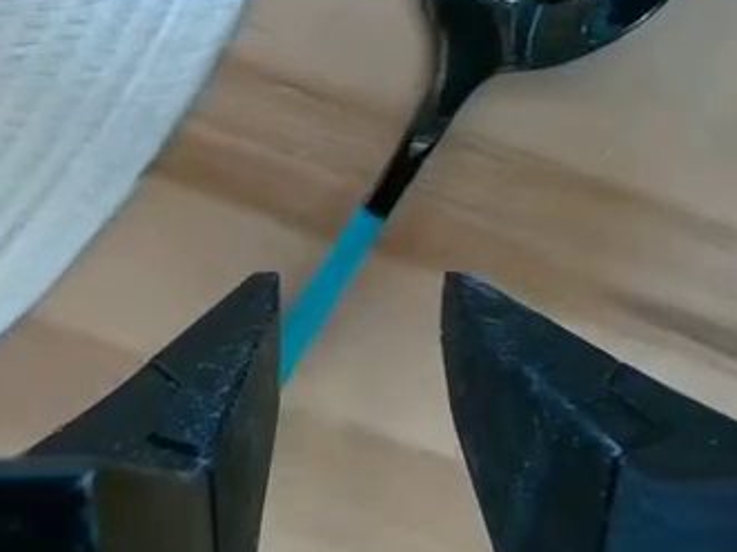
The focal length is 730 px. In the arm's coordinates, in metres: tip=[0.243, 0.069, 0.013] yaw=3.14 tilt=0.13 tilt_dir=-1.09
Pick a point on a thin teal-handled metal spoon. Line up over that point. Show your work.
Thin teal-handled metal spoon: pixel (493, 56)
Spot straight below the gripper: (371, 265)
Gap right in the picture ≈ 0.019 m
Gap up in the picture ≈ 0.037 m
Picture right, in the arm's axes = (cos(yaw), sin(yaw)) = (cos(3.14), sin(3.14)) = (-1.000, 0.002)
Picture up, in the arm's axes = (-sin(yaw), cos(yaw)) = (-0.002, -1.000)
Move = gap right × picture right + gap up × picture up = 0.019 × (-1.000, 0.002) + 0.037 × (-0.002, -1.000) = (-0.019, -0.037) m
New position = tip + move = (0.243, 0.069) + (-0.019, -0.037) = (0.224, 0.032) m
Length of the move = √((-0.019)² + (-0.037)²) = 0.042 m
Lined up to begin with (within 0.02 m)? 0.042 ≥ 0.02, so no
